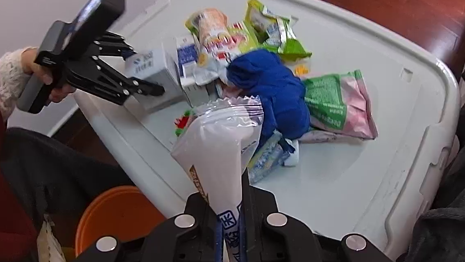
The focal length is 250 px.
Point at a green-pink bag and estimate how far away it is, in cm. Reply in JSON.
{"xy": [336, 101], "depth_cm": 27.1}
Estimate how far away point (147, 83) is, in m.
0.32
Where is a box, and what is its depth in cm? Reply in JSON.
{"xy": [152, 68], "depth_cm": 32.1}
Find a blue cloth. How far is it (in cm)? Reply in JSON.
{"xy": [271, 89], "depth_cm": 24.3}
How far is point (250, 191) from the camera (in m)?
0.10
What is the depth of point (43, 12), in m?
0.56
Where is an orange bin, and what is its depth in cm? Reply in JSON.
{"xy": [111, 220], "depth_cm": 46.4}
